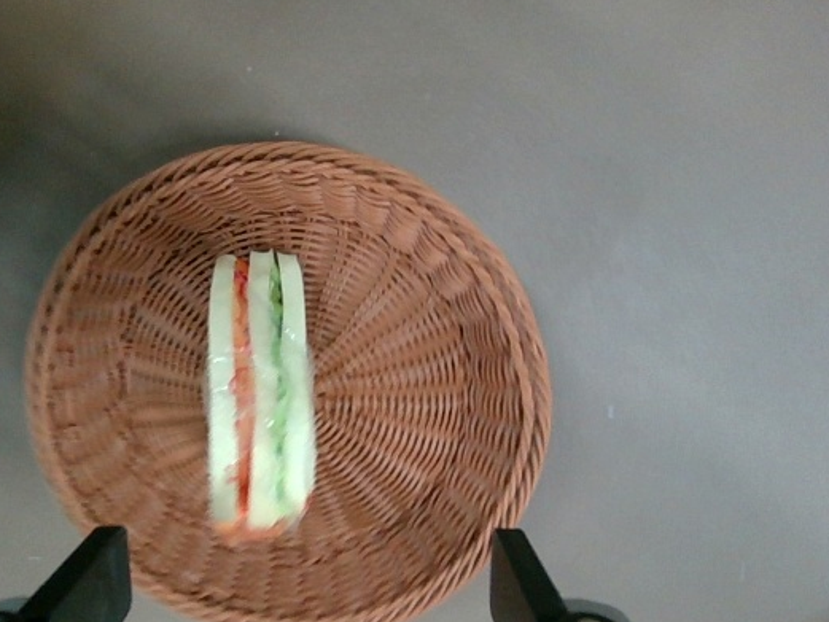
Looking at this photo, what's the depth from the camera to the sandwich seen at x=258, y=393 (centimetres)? approximately 30.1 centimetres
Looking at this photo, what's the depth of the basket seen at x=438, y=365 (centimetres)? approximately 37.2 centimetres
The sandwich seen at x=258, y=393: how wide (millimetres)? approximately 51 millimetres
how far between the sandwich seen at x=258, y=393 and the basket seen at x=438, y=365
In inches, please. approximately 4.8 inches
